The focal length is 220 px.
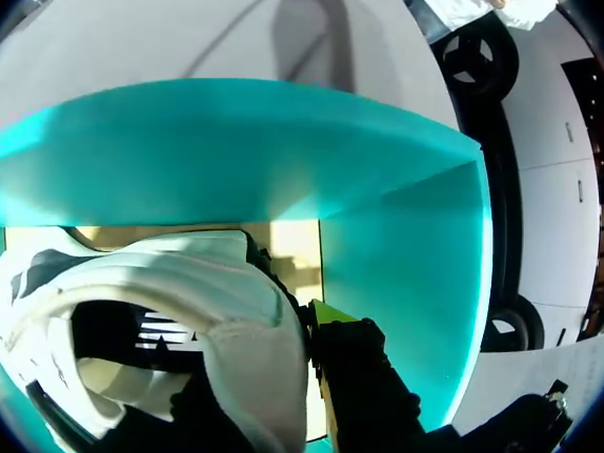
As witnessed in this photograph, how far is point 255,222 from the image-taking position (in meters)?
0.16

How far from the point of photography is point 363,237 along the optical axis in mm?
125

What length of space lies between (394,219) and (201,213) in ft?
0.34

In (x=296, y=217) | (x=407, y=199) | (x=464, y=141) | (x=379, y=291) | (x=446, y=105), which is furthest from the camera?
(x=446, y=105)

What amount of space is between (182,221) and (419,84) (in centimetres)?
34.7

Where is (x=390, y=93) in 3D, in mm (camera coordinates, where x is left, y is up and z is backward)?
(-110, 165, -224)

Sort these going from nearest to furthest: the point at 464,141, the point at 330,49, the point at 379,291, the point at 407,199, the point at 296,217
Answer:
the point at 464,141 < the point at 407,199 < the point at 379,291 < the point at 296,217 < the point at 330,49

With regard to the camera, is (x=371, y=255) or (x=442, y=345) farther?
(x=371, y=255)

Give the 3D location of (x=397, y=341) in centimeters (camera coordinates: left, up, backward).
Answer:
(-4.9, -5.9, -9.6)

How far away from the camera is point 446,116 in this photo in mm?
268

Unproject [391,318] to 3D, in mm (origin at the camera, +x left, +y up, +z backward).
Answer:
(-46, -48, -101)

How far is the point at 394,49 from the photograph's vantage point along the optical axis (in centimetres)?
23.6

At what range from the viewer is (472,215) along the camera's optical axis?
0.06m

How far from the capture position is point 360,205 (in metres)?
0.12

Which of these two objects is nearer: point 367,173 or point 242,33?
point 367,173

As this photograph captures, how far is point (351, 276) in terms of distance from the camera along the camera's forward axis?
0.452 ft

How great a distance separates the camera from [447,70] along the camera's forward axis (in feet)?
4.70

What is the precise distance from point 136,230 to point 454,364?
0.664 feet

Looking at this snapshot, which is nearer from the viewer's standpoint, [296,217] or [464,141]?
[464,141]

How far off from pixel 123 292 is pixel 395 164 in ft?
0.38

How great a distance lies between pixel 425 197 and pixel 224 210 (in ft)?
0.32

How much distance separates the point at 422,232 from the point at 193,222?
0.13 m

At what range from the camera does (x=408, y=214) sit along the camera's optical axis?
9.0cm
